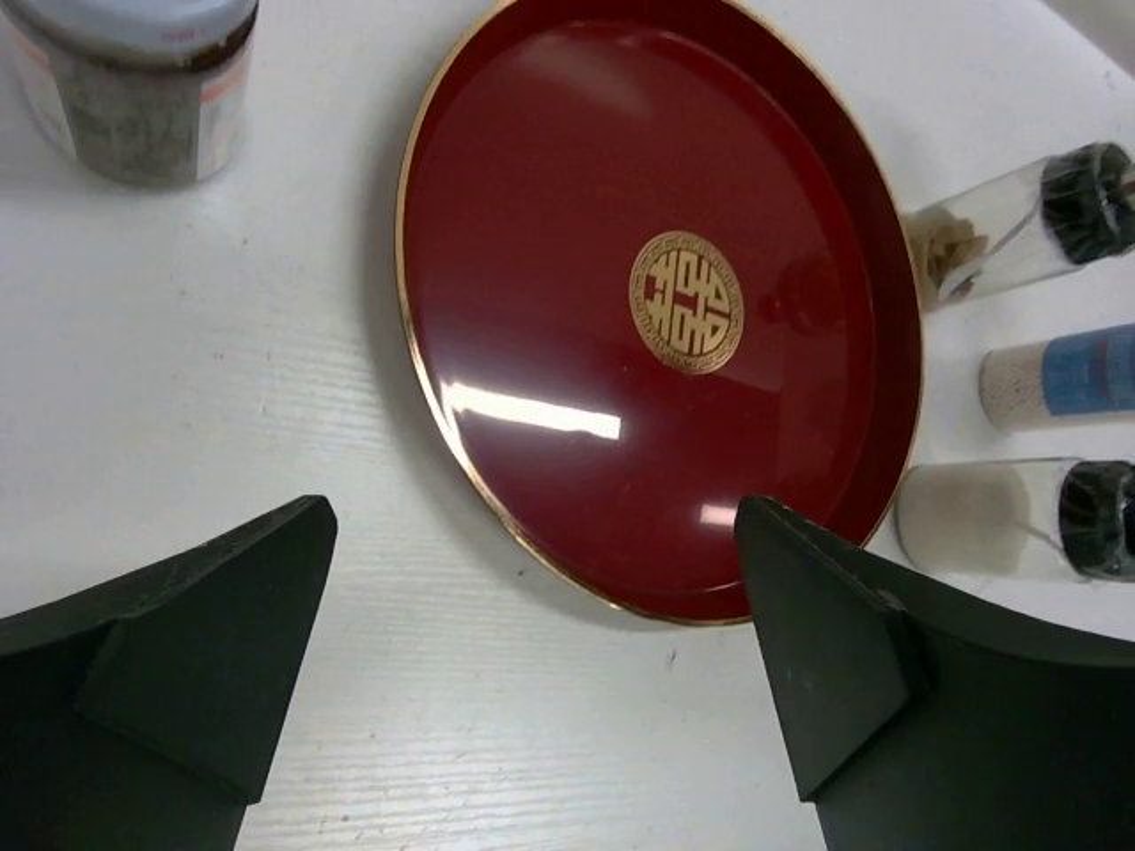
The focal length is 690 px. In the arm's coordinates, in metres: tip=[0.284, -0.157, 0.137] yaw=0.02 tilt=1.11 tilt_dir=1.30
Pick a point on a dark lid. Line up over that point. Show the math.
Dark lid: pixel (1096, 495)
Where the gripper would land: (373, 524)
Error right in the picture ≈ 0.307 m
Error up in the picture ≈ 0.014 m
Picture right, in the arm's axes = (cos(yaw), sin(yaw)) = (cos(0.02), sin(0.02)) = (1.000, 0.020)
Picture up, in the arm's axes = (-sin(yaw), cos(yaw)) = (-0.020, 1.000)
Move = error right × picture right + error up × picture up = 0.307 × (1.000, 0.020) + 0.014 × (-0.020, 1.000) = (0.307, 0.020) m
Target = tip + move = (0.284, -0.157) + (0.307, 0.020) = (0.591, -0.137) m
Length of the move = √(0.307² + 0.020²) = 0.308 m
Lined up before moving (within 0.02 m)? 0.308 ≥ 0.02, so no
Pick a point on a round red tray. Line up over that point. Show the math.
Round red tray: pixel (657, 279)
Where the gripper would land: (373, 524)
Error right in the picture ≈ 0.128 m
Error up in the picture ≈ 0.117 m
Picture right, in the arm's axes = (cos(yaw), sin(yaw)) = (cos(0.02), sin(0.02)) = (1.000, 0.020)
Picture up, in the arm's axes = (-sin(yaw), cos(yaw)) = (-0.020, 1.000)
Move = error right × picture right + error up × picture up = 0.128 × (1.000, 0.020) + 0.117 × (-0.020, 1.000) = (0.126, 0.120) m
Target = tip + move = (0.284, -0.157) + (0.126, 0.120) = (0.410, -0.037) m
Length of the move = √(0.126² + 0.120²) = 0.174 m
Lined up before moving (within 0.02 m)? 0.174 ≥ 0.02, so no
